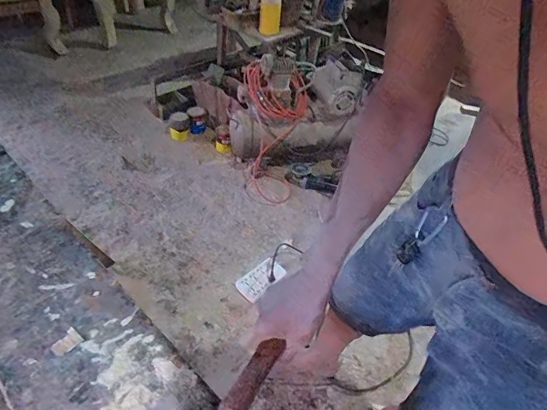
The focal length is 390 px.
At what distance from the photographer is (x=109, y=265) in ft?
4.758

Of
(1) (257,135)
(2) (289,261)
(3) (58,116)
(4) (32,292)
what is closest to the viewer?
(4) (32,292)

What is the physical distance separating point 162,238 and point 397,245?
3.951ft

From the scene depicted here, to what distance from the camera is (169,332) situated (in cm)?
132.2

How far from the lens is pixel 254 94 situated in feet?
5.726

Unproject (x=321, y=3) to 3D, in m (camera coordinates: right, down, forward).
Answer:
(0.254, -1.066, 2.044)

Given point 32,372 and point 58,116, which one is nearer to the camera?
point 32,372

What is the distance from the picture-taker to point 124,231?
1.607 meters

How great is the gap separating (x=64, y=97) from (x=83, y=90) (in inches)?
9.99

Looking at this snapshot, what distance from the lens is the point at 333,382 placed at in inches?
49.55

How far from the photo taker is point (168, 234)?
1646 mm

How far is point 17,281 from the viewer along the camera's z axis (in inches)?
26.51

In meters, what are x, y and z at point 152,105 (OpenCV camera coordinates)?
(-0.717, -0.591, 2.292)

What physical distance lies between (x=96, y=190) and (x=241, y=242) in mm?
719

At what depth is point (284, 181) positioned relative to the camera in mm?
1916

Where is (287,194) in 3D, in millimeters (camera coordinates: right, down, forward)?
(68, -51, 1875)

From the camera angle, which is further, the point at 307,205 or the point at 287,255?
the point at 307,205

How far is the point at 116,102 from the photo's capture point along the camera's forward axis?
90.75 inches

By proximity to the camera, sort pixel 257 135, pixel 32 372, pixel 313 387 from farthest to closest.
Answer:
pixel 257 135 > pixel 313 387 > pixel 32 372

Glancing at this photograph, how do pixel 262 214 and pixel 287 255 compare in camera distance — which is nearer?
pixel 287 255

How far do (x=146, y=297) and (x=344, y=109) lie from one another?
45.61 inches

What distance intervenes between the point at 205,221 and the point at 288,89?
718 millimetres

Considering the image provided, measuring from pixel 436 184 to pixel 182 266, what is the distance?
46.12 inches
